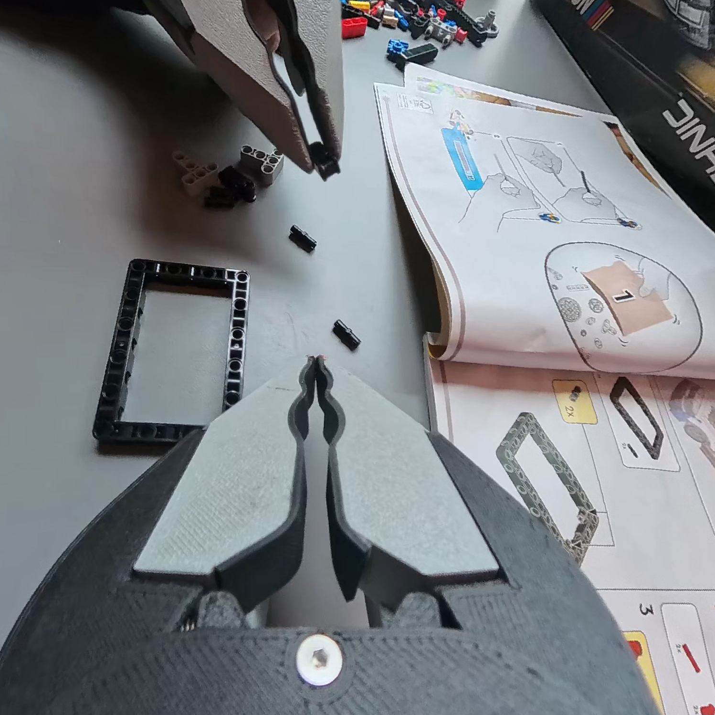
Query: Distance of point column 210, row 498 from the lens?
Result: 0.072m
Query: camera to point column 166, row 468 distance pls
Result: 0.078m
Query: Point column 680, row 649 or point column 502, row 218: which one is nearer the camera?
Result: point column 680, row 649
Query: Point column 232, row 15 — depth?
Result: 0.159m
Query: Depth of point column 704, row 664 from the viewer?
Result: 0.162m
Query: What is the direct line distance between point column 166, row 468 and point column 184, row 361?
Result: 0.100m
